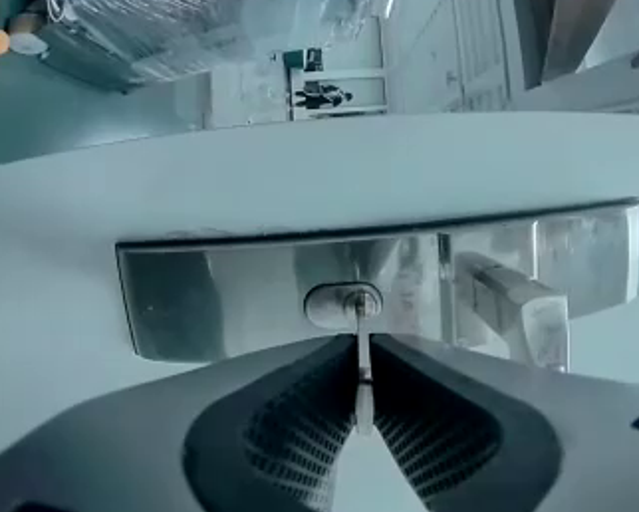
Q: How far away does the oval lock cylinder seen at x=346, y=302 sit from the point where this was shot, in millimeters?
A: Depth: 153 millimeters.
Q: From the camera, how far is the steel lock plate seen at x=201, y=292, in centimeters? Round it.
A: 16 centimeters.
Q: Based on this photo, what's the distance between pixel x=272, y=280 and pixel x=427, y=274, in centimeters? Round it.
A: I get 8 centimeters.
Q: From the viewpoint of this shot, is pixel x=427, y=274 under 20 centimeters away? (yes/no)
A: Yes.
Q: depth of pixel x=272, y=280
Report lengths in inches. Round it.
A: Depth: 6 inches.
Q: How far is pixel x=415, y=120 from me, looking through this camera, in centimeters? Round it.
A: It's roughly 14 centimeters from the lens.
